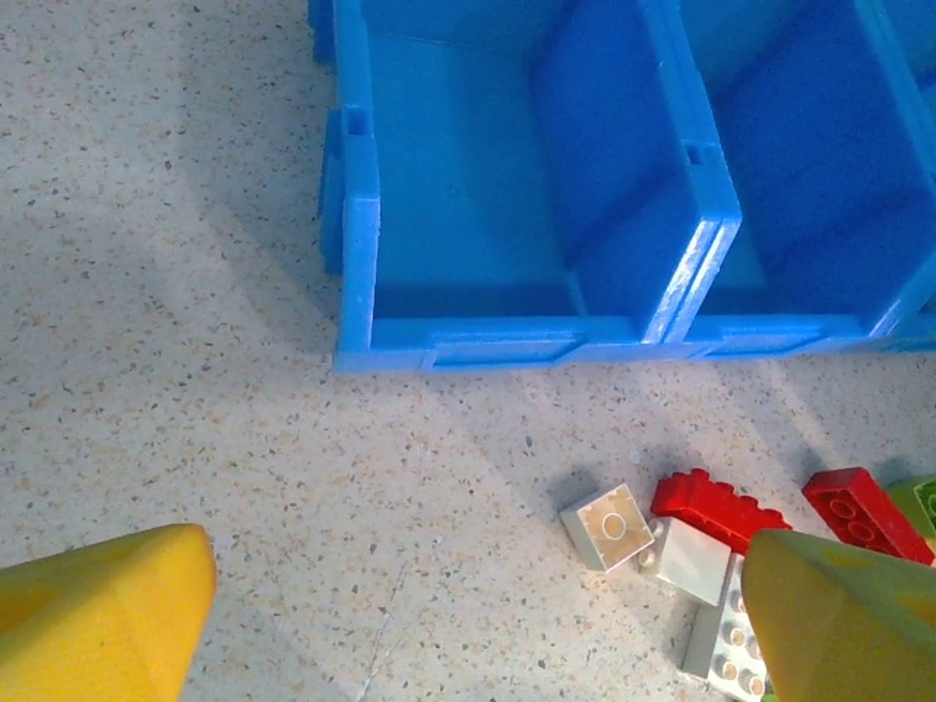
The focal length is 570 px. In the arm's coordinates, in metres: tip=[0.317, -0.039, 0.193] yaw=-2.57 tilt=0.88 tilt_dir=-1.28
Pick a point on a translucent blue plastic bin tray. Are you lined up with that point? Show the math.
Translucent blue plastic bin tray: at (528, 201)
Where the gripper would land, going straight down: (349, 564)
Offset right in the image: about 0.090 m
Offset up in the image: about 0.207 m
Image right, in the arm's axes = (cos(yaw), sin(yaw)) = (cos(-2.57), sin(-2.57)) = (-0.841, -0.541)
Image up, in the arm's axes = (-sin(yaw), cos(yaw)) = (0.541, -0.841)
Move = offset right * image right + offset up * image up = 0.090 * (-0.841, -0.541) + 0.207 * (0.541, -0.841) = (0.036, -0.223) m
Target = tip + move = (0.317, -0.039) + (0.036, -0.223) = (0.353, -0.262) m
Distance to move = sqrt(0.036^2 + (-0.223)^2) = 0.226 m
Lined up (within 0.02 m)? 0.226 >= 0.02, so no
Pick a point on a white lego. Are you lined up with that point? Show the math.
White lego: at (688, 559)
Where the gripper would land, going straight down: (349, 564)
Offset right in the image: about 0.169 m
Offset up in the image: about 0.003 m
Image right, in the arm's axes = (cos(yaw), sin(yaw)) = (cos(-2.57), sin(-2.57)) = (-0.841, -0.541)
Image up, in the arm's axes = (-sin(yaw), cos(yaw)) = (0.541, -0.841)
Move = offset right * image right + offset up * image up = 0.169 * (-0.841, -0.541) + 0.003 * (0.541, -0.841) = (-0.141, -0.094) m
Target = tip + move = (0.317, -0.039) + (-0.141, -0.094) = (0.176, -0.133) m
Distance to move = sqrt((-0.141)^2 + (-0.094)^2) = 0.169 m
Lined up (within 0.02 m)? 0.169 >= 0.02, so no
